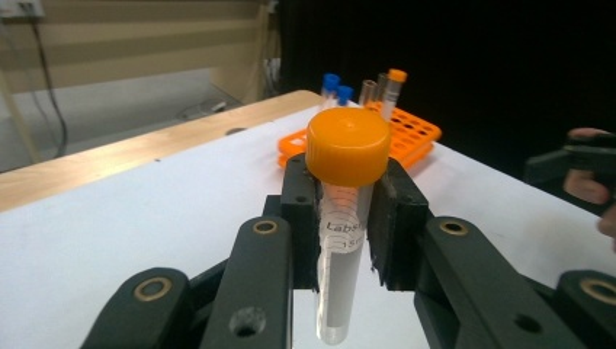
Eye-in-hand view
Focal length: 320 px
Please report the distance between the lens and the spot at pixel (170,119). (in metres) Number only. 1.811
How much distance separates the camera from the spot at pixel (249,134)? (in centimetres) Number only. 49.1
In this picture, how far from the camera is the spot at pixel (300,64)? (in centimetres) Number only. 148.5
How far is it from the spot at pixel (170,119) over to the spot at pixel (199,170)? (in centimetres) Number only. 158.1
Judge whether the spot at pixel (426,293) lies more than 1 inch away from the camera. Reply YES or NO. YES.
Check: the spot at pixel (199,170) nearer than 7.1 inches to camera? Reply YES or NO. NO.
